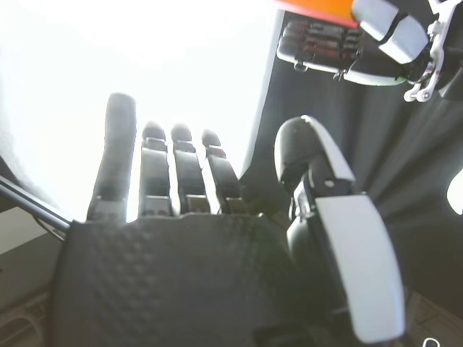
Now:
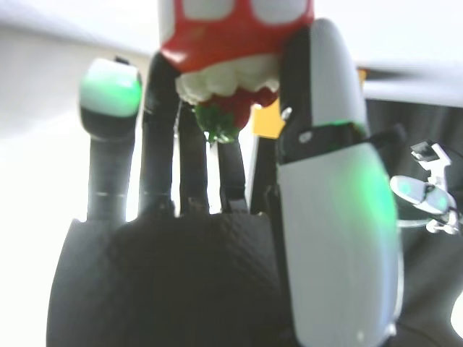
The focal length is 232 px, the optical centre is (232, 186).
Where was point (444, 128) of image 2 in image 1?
out of view
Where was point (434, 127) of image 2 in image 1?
out of view
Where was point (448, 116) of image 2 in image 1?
out of view
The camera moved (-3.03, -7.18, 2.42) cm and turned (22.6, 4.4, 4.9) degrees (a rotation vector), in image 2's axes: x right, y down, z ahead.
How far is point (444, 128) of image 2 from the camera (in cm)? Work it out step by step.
Same point in image 1: out of view, so can't triangulate
Estimated depth ≈ 67.5 cm
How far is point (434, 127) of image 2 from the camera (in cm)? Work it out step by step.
Same point in image 1: out of view, so can't triangulate
Estimated depth ≈ 69.8 cm
